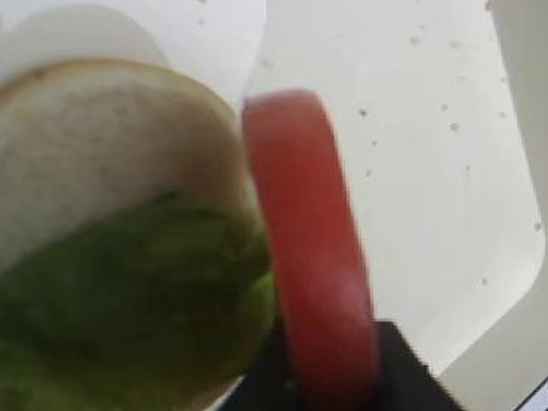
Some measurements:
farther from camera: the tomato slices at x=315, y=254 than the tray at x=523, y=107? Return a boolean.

False

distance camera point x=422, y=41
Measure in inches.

Around 7.6 in

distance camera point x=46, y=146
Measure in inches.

Around 5.5 in

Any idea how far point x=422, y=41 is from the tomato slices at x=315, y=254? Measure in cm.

Around 11.6 cm

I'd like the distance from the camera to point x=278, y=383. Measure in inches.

Around 3.7 in

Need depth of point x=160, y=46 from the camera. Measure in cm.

Around 15.7 cm

